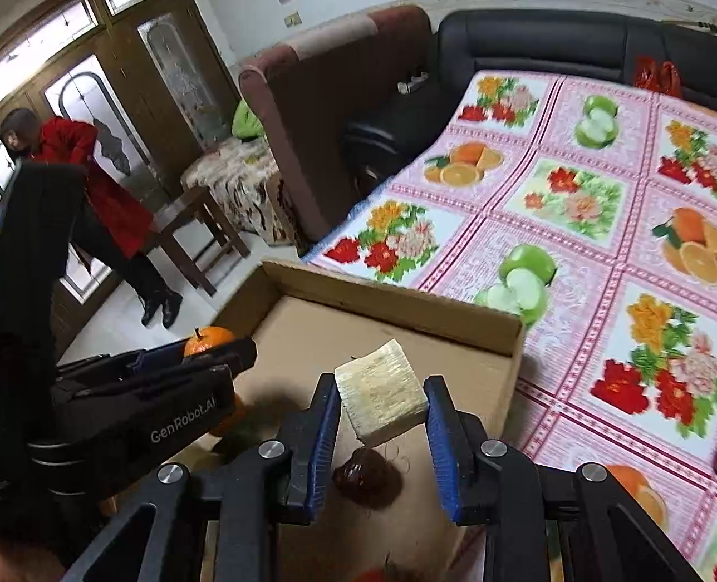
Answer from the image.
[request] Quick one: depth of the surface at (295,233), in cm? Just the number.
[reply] 160.5
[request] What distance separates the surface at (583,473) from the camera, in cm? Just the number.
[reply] 5.7
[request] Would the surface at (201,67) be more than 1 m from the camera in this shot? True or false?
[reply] True.
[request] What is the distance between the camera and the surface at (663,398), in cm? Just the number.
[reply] 13.6
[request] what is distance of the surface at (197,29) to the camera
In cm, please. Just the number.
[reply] 215.8
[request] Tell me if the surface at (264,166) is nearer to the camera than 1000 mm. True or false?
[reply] False.
